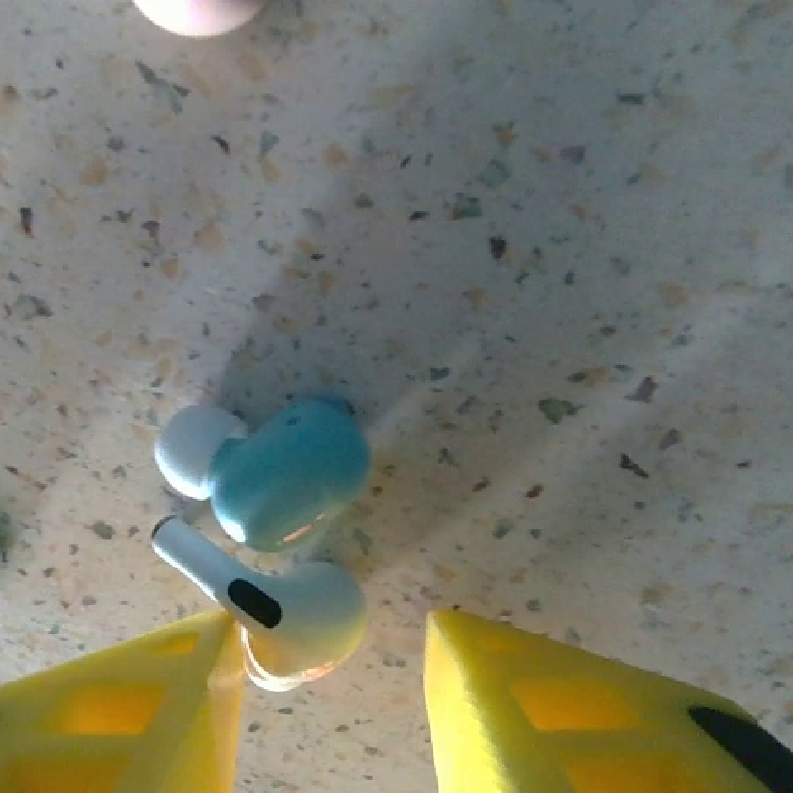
Operator: Suppose the image is a map with north at the bottom. Is the white earbud at x=280, y=615 north of the pale blue earbud at x=280, y=471?
Robot: yes
Operator: Scanning the photo from top to bottom, which of the white earbud at x=280, y=615 or the pale blue earbud at x=280, y=471 would you reach last?
Robot: the white earbud
